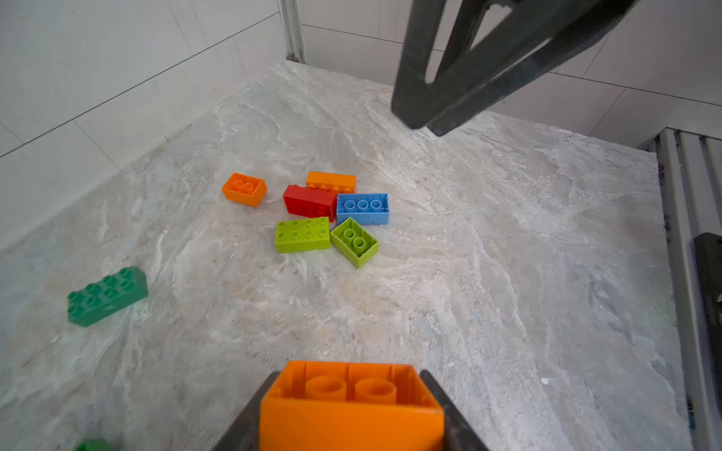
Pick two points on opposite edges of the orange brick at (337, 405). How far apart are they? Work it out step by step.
Actual size ≈ 4.7 cm
Endpoints: (261, 405), (440, 405)
Apparent size = 440 − 261 = 179 px
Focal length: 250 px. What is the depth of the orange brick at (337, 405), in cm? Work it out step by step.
Depth = focal length × actual size ÷ apparent size = 250 × 4.7 ÷ 179 = 6.6 cm
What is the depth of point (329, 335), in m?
0.241
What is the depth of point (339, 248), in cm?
28.3
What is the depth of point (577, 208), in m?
0.314
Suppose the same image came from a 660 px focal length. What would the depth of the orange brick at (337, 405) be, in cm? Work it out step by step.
Depth = focal length × actual size ÷ apparent size = 660 × 4.7 ÷ 179 = 17.3 cm
